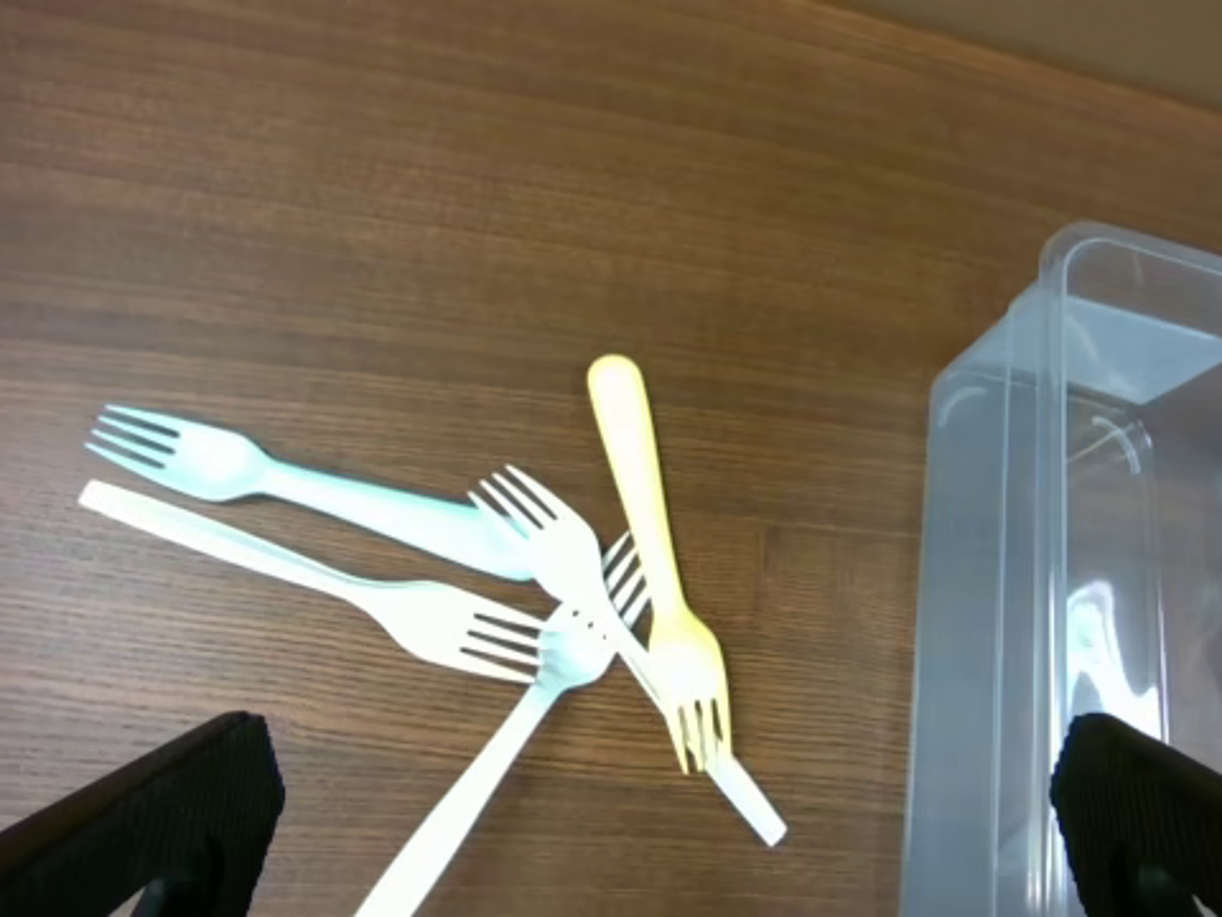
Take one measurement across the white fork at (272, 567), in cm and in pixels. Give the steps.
Actual size ≈ 16.2 cm
Edges: (85, 505), (535, 655)
Size in the image = √((535 − 85)² + (655 − 505)²) = 474 px
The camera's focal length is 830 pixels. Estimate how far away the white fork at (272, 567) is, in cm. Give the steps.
Distance = focal length × actual size / size in the image = 830 × 16.2 / 474 = 28.4 cm
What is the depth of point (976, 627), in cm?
28.0
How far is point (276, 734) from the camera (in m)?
0.271
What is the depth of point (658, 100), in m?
0.384
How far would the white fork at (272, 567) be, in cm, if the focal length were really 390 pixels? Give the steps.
Distance = focal length × actual size / size in the image = 390 × 16.2 / 474 = 13.3 cm
